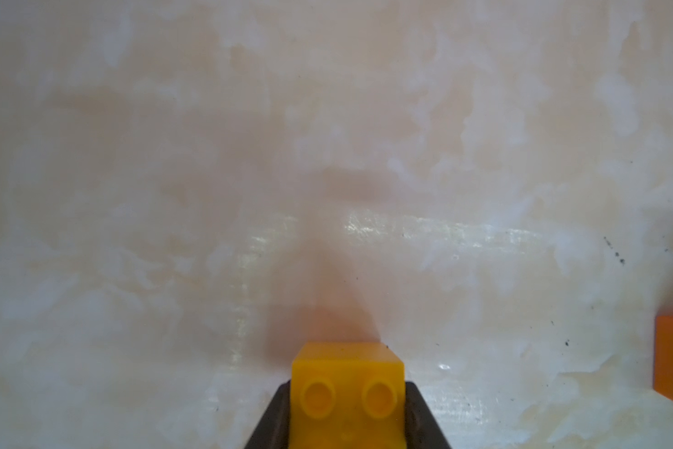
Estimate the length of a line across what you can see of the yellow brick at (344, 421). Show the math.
Real size ≈ 3.0 cm
Opposite edges: (290, 421), (403, 421)
Apparent size = 403 - 290 = 113 px
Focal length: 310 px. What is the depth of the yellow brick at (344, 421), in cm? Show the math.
Distance from the camera = focal length * real size / apparent size = 310 * 3.0 / 113 = 8.2 cm
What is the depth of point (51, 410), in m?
0.12
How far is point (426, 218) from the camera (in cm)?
12.3
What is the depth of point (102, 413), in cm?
11.7
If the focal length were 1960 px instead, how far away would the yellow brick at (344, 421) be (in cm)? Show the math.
Distance from the camera = focal length * real size / apparent size = 1960 * 3.0 / 113 = 52.0 cm
